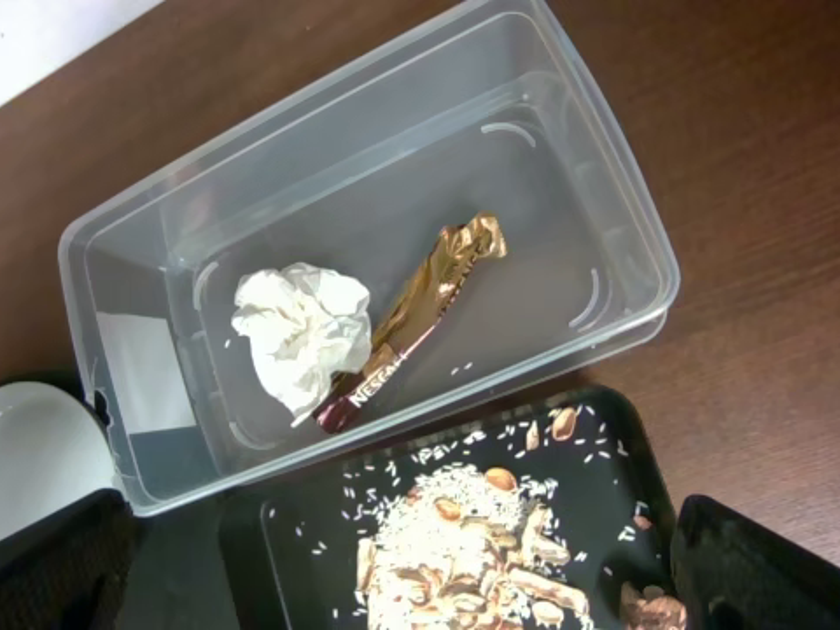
I need to move sideways to line up with the white tissue, and the move is 62 millimetres left.
The forward offset of the white tissue from the gripper's fingertips along the tool axis is 250 millimetres.
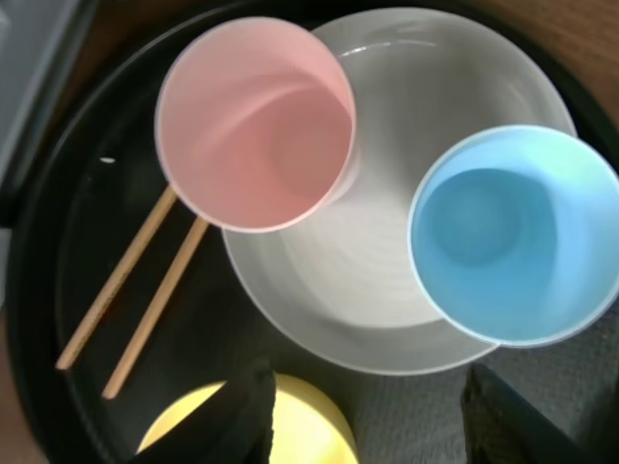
I need to move sideways to line up with the blue cup @ x=522, y=225, and the move is 82 millimetres right.
The forward offset of the blue cup @ x=522, y=225 from the gripper's fingertips along the tool axis is 134 millimetres.
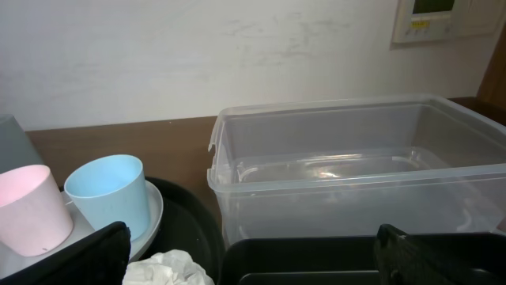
I need to move sideways to line up with the blue cup @ x=106, y=184, and the move is 171 millimetres left.
The forward offset of the blue cup @ x=106, y=184 from the gripper's fingertips along the tool axis is 179 millimetres.
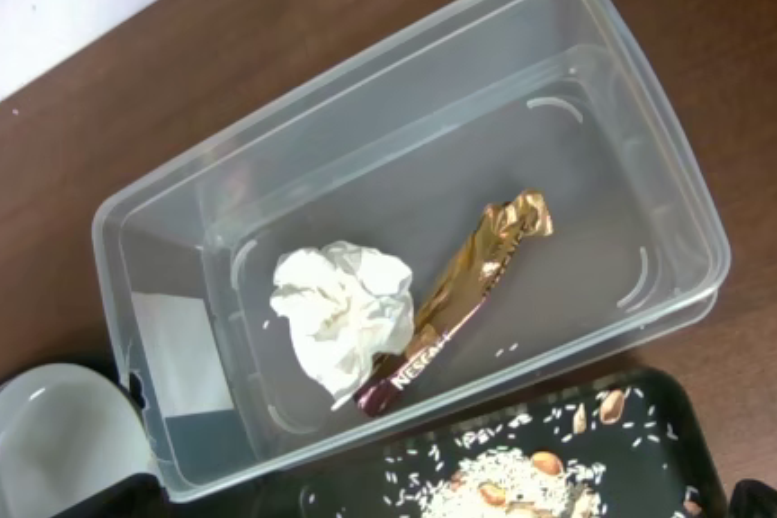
I need to move sideways to line up with the white tissue, and the move is 62 millimetres left.
The forward offset of the white tissue from the gripper's fingertips along the tool axis is 250 millimetres.
